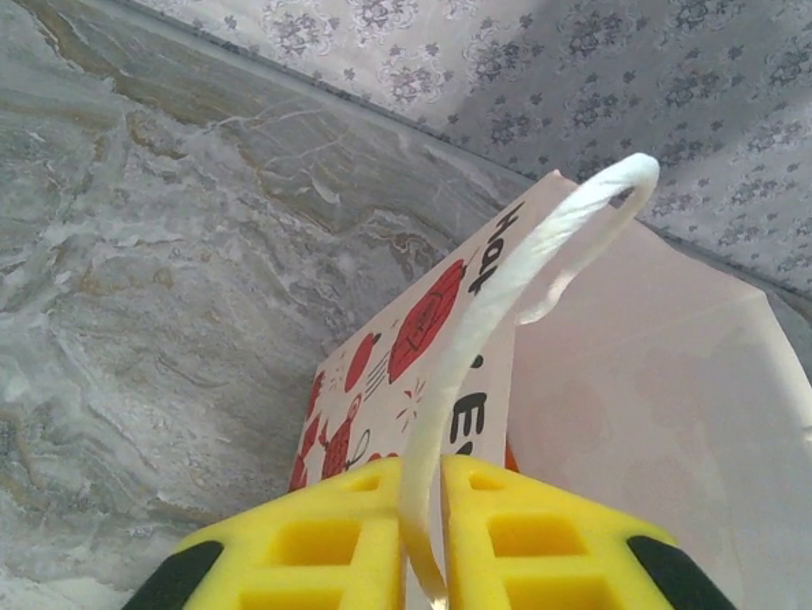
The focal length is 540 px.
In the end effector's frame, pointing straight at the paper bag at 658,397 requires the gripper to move down.
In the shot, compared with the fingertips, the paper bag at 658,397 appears higher.
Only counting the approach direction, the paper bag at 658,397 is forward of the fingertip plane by 14 cm.
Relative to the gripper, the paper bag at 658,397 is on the right.
